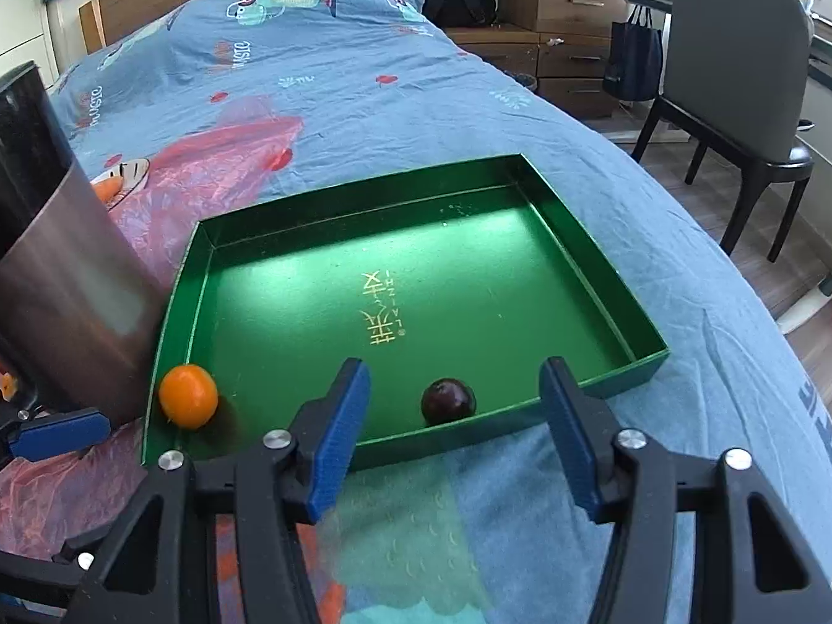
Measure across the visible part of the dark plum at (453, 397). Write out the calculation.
Actual span ≈ 2.7 cm
Opposite edges: (420, 407), (473, 392)
Span in pixels = √((473 - 420)² + (407 - 392)²) = 55 px
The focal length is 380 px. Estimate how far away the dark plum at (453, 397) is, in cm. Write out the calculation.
Depth = focal length · actual span / span in pixels = 380 · 2.7 / 55 = 18.7 cm
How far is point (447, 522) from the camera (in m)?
0.15
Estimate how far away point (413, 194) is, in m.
0.33
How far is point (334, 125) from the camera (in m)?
0.47
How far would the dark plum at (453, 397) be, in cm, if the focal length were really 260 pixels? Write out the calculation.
Depth = focal length · actual span / span in pixels = 260 · 2.7 / 55 = 12.8 cm
